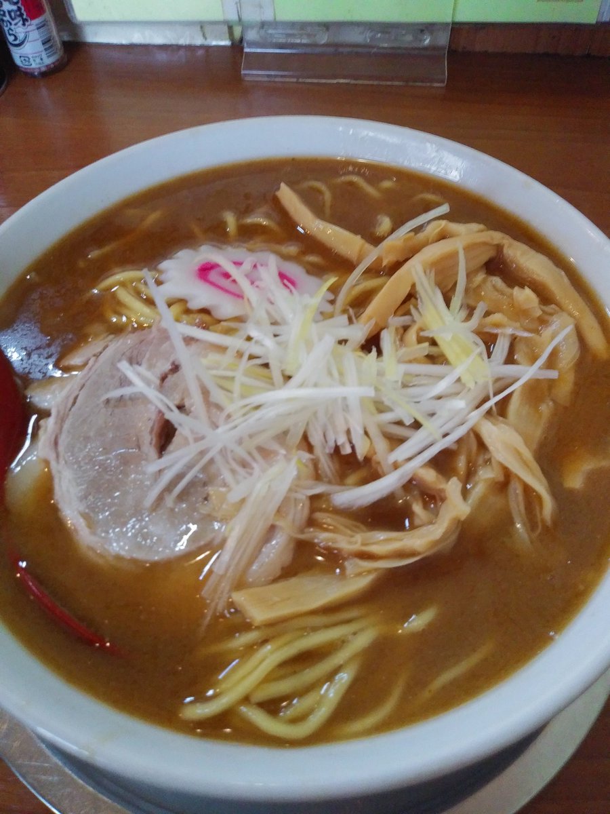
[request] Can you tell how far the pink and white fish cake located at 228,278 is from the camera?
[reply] ~0.352 m
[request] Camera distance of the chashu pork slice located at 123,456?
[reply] ~0.318 m
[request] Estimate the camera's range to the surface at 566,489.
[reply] ~0.305 m
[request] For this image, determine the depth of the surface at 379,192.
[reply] ~0.393 m
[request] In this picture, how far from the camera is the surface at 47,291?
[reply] ~0.358 m
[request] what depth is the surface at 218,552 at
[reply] ~0.298 m
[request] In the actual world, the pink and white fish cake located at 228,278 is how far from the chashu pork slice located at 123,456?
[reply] ~0.077 m
